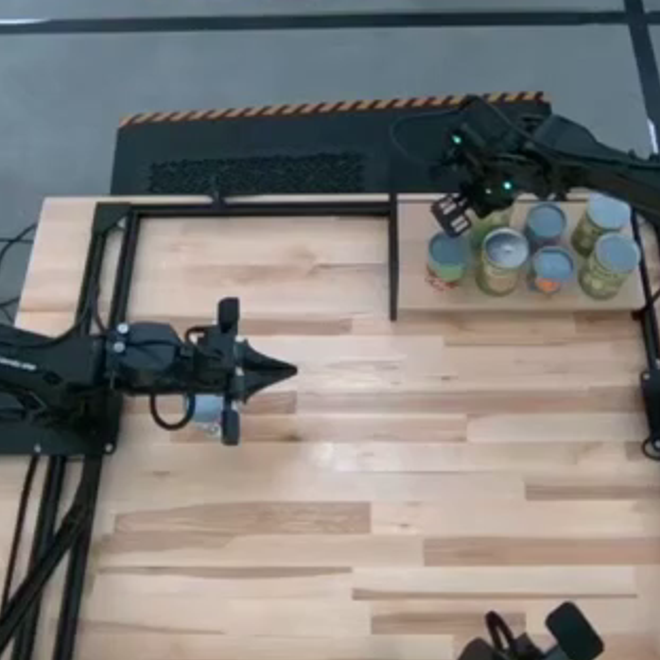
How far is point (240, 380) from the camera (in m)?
0.848
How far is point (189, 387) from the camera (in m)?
0.837
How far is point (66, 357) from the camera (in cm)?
79.6
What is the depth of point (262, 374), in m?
0.865
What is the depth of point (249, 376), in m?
0.847
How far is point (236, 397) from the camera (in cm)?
85.1
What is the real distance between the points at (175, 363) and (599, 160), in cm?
55.1
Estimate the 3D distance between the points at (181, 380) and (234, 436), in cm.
9.6
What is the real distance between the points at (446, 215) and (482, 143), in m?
0.128
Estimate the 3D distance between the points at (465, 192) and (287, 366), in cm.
34.1
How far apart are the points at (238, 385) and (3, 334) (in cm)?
27.2
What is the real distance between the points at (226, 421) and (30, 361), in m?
0.231
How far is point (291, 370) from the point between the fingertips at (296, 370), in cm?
1.0
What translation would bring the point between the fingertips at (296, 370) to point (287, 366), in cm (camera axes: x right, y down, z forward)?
-1.0, -0.6, -0.8
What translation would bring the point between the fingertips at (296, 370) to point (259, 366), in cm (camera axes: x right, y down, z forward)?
-4.6, -0.7, -1.1
